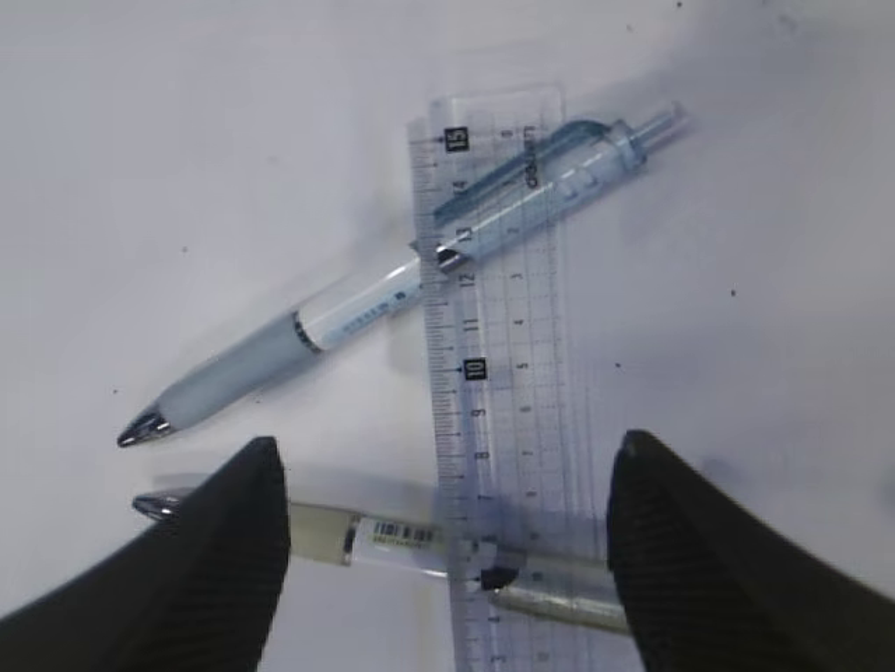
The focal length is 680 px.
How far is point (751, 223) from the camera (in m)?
0.154
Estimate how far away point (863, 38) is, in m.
0.146
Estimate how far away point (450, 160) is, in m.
0.155
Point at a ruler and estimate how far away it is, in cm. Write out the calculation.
Pixel: (495, 325)
Edge pixels: (432, 389), (567, 378)
Span in pixels = √((567 − 432)² + (389 − 378)²) = 135 px
Actual span ≈ 3.2 cm
Distance from the camera = focal length × actual span / span in pixels = 680 × 3.2 / 135 = 16.1 cm
